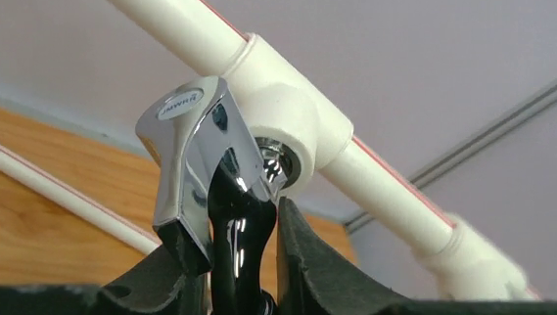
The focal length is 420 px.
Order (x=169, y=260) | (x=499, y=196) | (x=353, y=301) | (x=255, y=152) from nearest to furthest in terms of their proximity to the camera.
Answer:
(x=353, y=301)
(x=169, y=260)
(x=255, y=152)
(x=499, y=196)

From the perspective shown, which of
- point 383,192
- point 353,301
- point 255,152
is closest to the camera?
point 353,301

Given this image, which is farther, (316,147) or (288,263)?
(316,147)

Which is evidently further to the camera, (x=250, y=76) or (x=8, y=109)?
(x=8, y=109)

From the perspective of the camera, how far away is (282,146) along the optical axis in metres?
0.174

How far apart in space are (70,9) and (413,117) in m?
0.591

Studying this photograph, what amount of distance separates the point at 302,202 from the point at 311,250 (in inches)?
32.73

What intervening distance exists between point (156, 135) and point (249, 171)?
0.088 ft

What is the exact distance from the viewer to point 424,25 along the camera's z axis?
63.9 centimetres

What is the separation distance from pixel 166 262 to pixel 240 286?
0.022m

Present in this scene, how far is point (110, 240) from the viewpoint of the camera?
0.534m

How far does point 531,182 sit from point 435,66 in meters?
0.306

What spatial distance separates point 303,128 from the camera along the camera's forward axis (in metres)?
0.182

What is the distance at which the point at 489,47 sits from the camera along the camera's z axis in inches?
27.70

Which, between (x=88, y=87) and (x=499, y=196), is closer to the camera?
(x=88, y=87)

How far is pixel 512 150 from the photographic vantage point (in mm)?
851

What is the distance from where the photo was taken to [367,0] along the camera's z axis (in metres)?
0.583

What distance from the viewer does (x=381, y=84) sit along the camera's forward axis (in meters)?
0.709

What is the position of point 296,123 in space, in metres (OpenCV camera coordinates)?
(0.007, -0.014, 0.180)

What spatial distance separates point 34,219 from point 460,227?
0.454m

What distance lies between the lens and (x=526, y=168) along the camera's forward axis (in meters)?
0.823

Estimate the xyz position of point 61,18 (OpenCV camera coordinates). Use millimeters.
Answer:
(-265, -170, 496)

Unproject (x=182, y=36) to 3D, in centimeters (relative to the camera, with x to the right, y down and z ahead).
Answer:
(-4.1, -5.1, 17.6)
